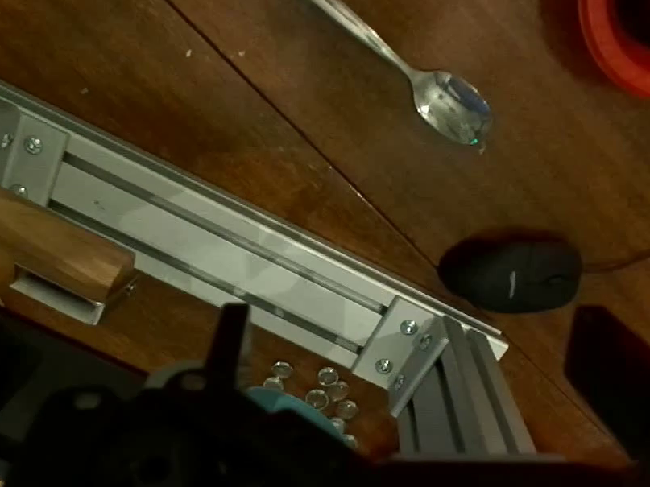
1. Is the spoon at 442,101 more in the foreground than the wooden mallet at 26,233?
No
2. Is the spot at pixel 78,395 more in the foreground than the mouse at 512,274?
Yes
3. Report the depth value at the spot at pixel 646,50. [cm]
42.0 cm
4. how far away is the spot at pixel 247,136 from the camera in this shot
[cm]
46.5 cm
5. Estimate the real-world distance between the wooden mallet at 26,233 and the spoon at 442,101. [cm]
29.4 cm
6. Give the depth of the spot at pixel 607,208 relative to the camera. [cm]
47.9 cm
